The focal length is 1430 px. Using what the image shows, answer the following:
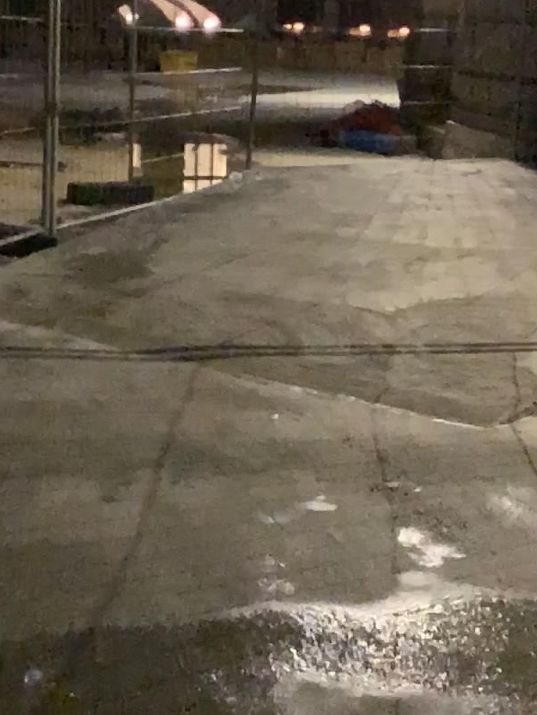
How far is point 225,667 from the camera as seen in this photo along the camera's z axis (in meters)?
3.08

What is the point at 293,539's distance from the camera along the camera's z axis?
3864 mm

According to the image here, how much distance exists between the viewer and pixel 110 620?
10.7ft

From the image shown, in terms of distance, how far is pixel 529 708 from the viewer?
9.94 ft

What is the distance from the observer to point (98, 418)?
189 inches
